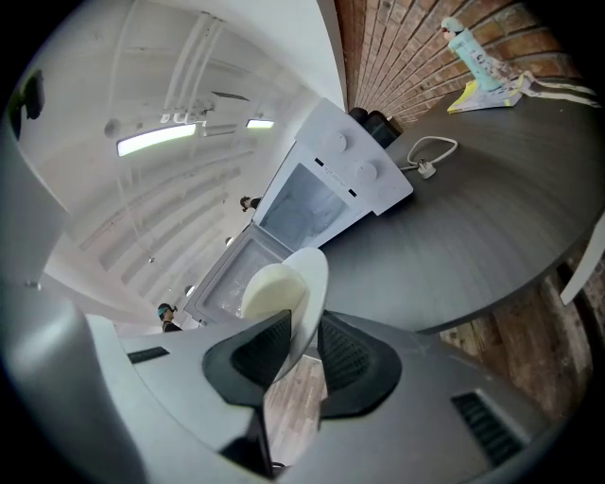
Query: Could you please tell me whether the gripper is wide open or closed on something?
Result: The gripper is closed on a white dish.
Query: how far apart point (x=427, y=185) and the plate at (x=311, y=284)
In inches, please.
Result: Around 12.1 inches.
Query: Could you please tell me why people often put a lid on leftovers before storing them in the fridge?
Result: A lid helps stop the food from drying out and keeps smells from spreading.
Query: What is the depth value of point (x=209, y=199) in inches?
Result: Point (x=209, y=199) sits about 167.7 inches away.
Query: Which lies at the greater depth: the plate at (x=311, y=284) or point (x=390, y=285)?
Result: I think point (x=390, y=285).
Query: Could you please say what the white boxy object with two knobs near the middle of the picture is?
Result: It is a white microwave oven with its door open.
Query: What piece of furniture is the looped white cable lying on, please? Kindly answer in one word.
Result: Table
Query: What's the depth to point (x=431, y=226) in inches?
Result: It's 7.0 inches away.
